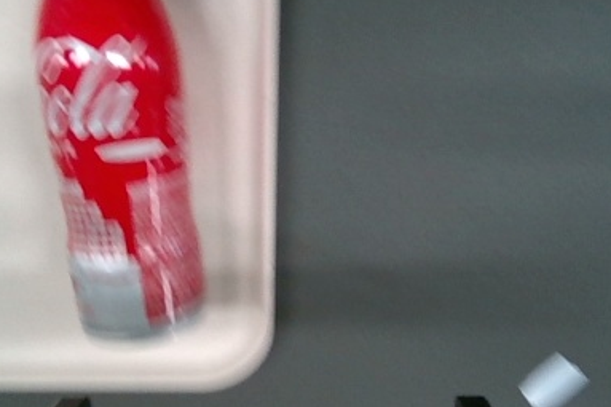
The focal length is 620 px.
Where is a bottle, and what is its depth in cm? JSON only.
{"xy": [109, 77], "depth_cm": 20.7}
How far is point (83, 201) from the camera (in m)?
0.219
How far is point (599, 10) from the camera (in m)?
0.263
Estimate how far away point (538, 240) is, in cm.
29.1
